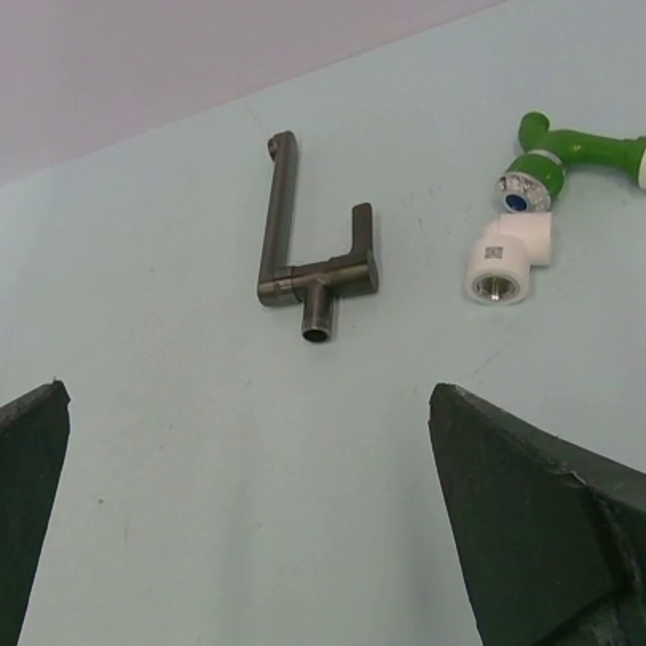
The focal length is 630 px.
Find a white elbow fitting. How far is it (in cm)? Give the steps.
Location: (512, 244)
Edge pixels: (508, 216), (508, 303)
Size in the image = 303 - 216 = 87 px
Actual size: about 5.5 cm
Depth = focal length * actual size / size in the image = 630 * 5.5 / 87 = 39.8 cm
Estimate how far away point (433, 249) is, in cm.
44.4
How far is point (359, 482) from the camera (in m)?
0.365
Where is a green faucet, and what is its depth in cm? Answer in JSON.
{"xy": [530, 184], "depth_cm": 40.5}
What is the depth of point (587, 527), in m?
0.080
